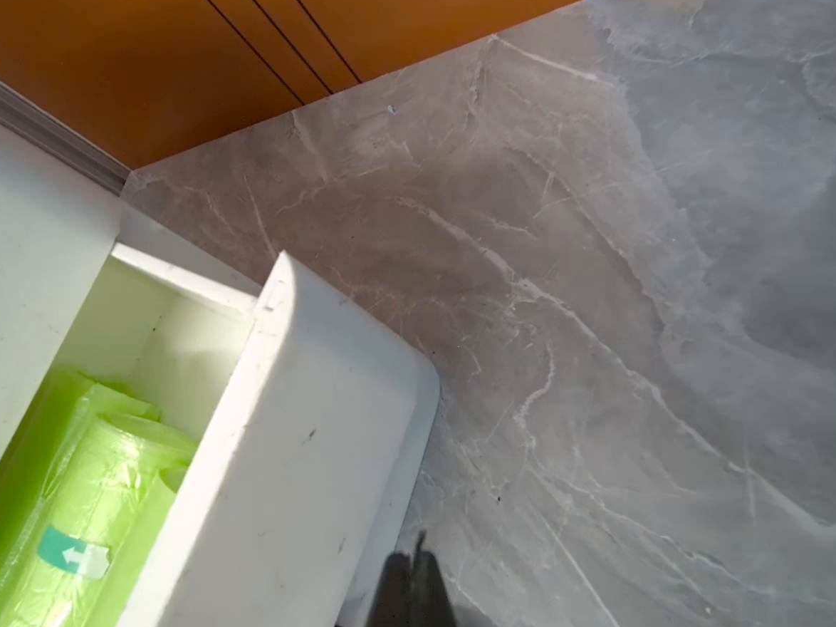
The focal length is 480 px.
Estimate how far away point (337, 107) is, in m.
0.433
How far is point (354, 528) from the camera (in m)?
0.167
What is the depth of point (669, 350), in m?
0.214
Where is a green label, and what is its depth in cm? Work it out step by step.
Location: (78, 557)
Endpoints: (40, 542), (108, 568)
Size in pixels = sqrt((108 - 40)**2 + (568 - 542)**2) = 73 px
Real size ~ 3.2 cm
Depth = focal length * real size / size in pixels = 480 * 3.2 / 73 = 21.0 cm
